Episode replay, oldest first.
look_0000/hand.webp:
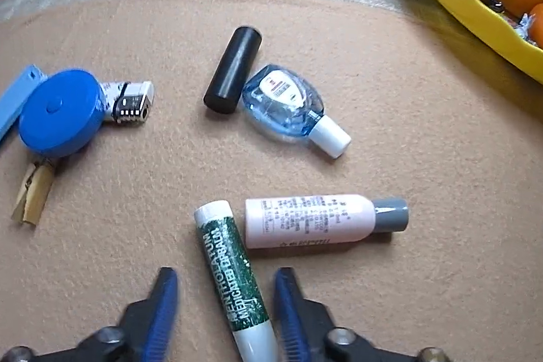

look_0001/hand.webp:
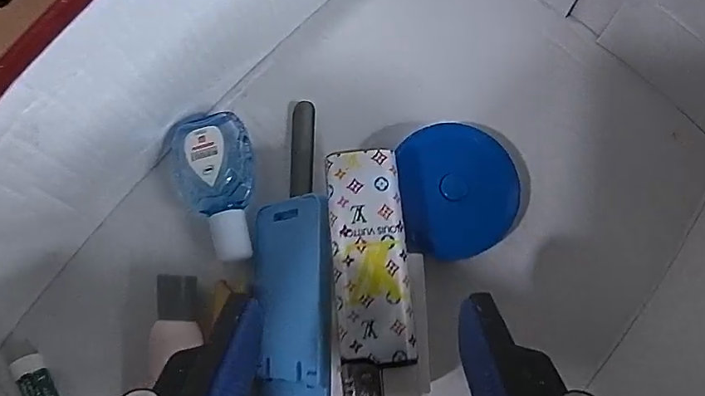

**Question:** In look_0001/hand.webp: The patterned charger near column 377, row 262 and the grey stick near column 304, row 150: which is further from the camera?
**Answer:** grey stick

